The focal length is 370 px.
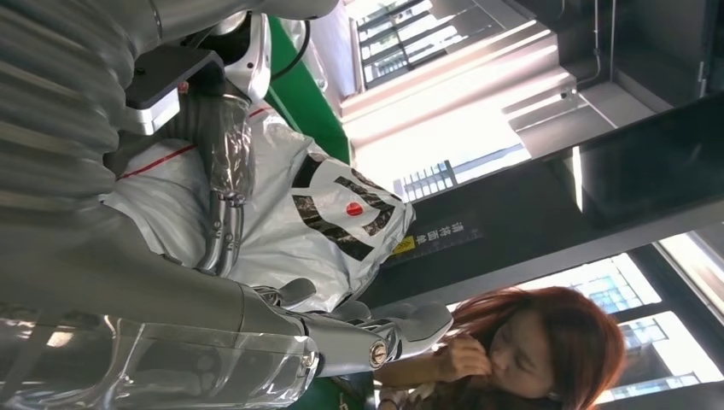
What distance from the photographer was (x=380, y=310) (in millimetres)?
375

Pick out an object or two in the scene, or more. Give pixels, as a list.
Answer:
- person [529, 360]
- grey package [291, 214]
